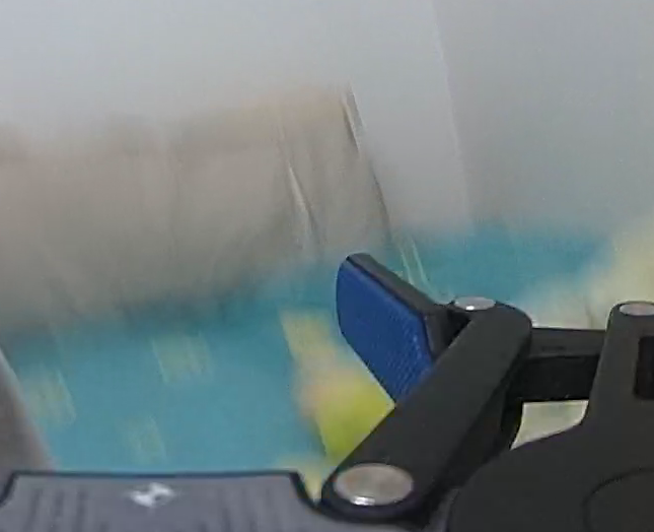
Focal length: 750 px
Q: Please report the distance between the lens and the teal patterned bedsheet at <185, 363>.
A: 1015 mm
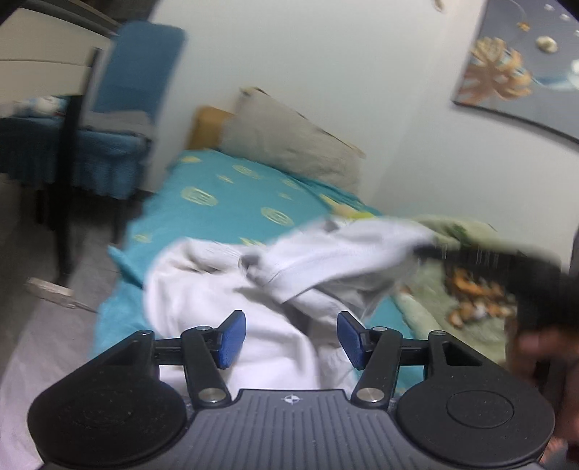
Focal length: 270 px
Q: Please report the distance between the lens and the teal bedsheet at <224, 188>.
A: 689 mm
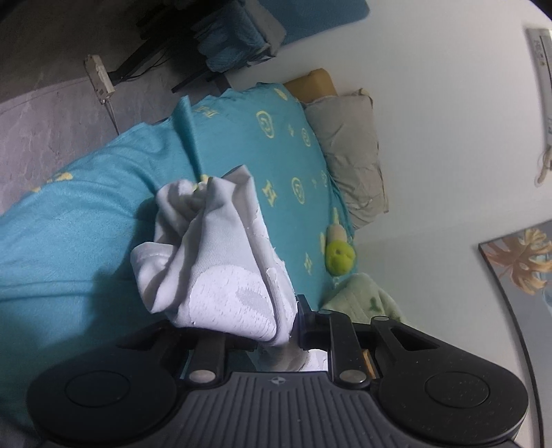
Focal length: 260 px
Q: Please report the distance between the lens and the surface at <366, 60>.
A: 987 mm
